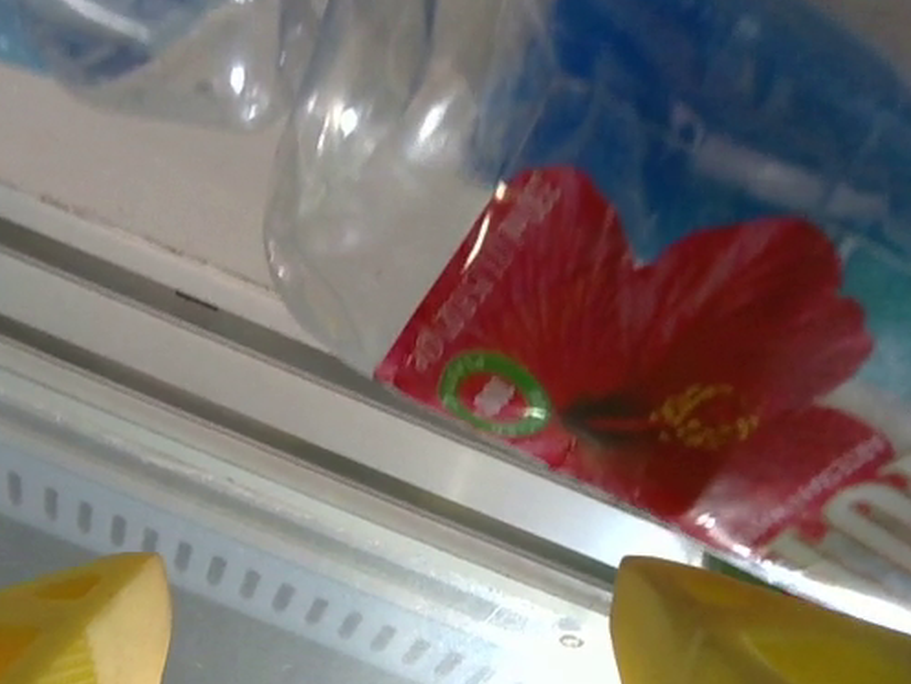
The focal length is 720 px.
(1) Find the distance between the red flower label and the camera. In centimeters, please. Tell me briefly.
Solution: 7.0 cm or so.
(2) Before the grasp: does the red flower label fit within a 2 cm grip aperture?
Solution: No
